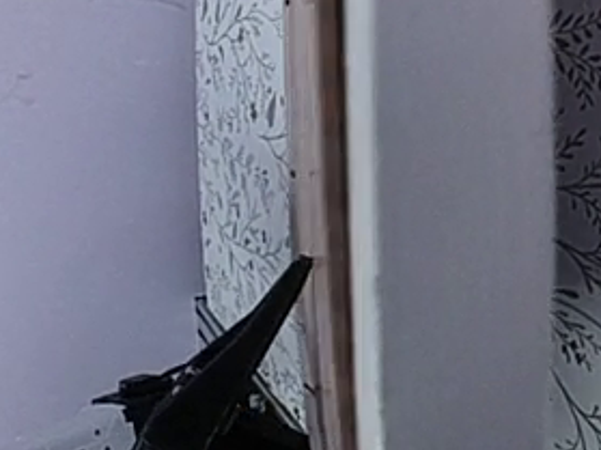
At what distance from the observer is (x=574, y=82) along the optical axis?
0.798ft

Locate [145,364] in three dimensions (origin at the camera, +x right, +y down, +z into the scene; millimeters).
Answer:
(-204, 180, 932)

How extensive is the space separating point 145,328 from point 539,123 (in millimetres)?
902

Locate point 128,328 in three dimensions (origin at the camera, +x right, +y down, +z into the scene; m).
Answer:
(-0.221, 0.130, 0.917)

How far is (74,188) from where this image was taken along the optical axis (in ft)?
2.823

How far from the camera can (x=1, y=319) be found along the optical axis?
2.811ft

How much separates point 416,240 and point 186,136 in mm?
853

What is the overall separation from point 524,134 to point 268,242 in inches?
21.64

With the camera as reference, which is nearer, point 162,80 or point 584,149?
point 584,149

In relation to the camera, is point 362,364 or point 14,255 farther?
point 14,255

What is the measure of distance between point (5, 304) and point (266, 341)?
2.336 feet

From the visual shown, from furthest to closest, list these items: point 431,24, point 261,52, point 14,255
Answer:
point 14,255 > point 261,52 > point 431,24

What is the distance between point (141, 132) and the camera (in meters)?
0.875

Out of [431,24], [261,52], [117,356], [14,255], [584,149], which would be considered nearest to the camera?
[431,24]

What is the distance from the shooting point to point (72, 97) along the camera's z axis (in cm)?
83.9

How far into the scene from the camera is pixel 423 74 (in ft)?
0.198

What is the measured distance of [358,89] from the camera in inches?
2.38

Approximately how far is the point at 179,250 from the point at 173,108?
0.580ft

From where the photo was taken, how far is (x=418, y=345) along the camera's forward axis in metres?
0.063

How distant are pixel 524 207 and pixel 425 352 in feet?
0.051

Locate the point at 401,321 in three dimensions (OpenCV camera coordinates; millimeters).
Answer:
(9, 8, 63)

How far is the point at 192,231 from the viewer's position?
923mm

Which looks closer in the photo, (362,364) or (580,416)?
(362,364)
